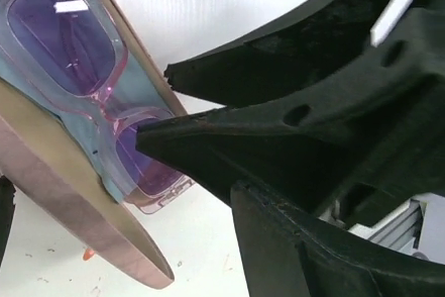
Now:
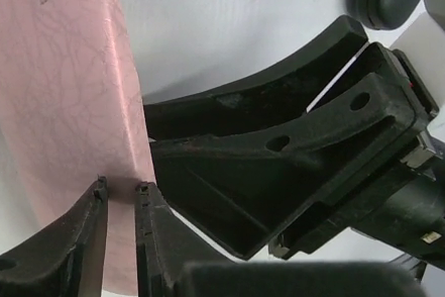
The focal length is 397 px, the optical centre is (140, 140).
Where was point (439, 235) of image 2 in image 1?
moved
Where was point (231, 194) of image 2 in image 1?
moved
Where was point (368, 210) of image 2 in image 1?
moved
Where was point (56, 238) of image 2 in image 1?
on the gripper
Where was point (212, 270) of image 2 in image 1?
on the gripper
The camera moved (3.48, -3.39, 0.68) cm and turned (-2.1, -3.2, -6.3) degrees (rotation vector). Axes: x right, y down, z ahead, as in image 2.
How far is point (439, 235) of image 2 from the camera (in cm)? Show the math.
In image 1: it moved, so can't triangulate
Estimated depth: about 17.3 cm
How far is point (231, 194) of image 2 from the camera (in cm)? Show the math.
In image 1: it moved, so can't triangulate
Estimated depth: about 18.1 cm
